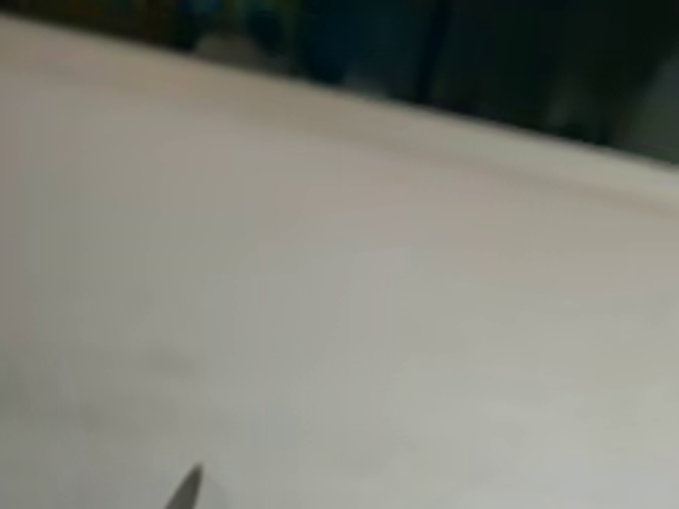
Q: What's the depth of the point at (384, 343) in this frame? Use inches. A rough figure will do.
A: The depth is 26 in.
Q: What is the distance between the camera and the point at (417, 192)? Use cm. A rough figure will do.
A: Depth: 65 cm.
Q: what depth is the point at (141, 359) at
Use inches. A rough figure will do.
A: That's 26 in.
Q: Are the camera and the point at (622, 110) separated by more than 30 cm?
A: yes
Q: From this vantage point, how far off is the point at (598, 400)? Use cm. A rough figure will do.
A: Approximately 69 cm.
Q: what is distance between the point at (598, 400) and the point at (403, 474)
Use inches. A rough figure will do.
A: Around 6 in, point to point.
